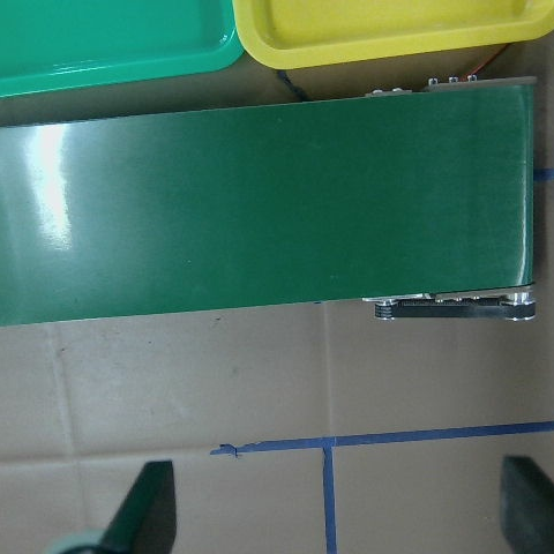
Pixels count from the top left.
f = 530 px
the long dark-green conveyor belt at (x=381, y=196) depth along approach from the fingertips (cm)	24.6
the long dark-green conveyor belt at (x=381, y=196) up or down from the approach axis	up
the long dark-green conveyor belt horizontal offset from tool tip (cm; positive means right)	5.1
